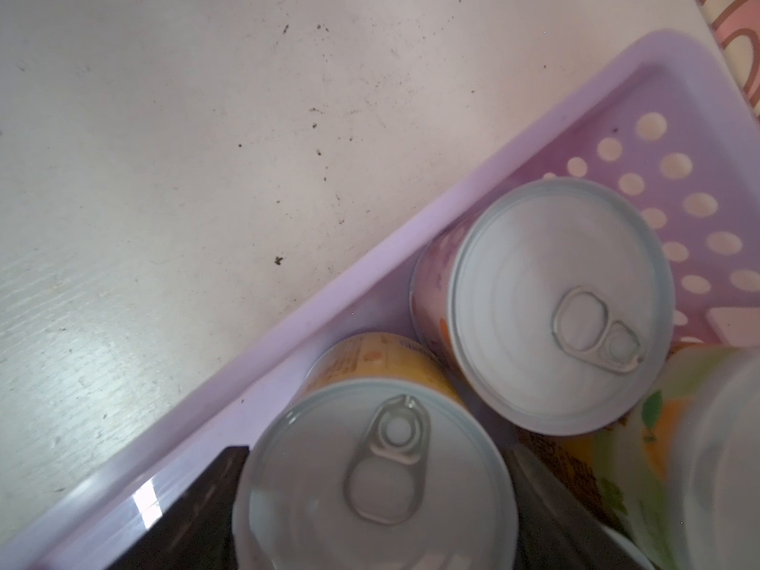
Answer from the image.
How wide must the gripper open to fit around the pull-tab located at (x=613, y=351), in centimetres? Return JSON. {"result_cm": 1.8}
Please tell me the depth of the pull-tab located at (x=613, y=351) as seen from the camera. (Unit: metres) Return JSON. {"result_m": 0.096}
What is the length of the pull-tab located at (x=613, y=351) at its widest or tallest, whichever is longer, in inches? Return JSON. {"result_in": 1.1}
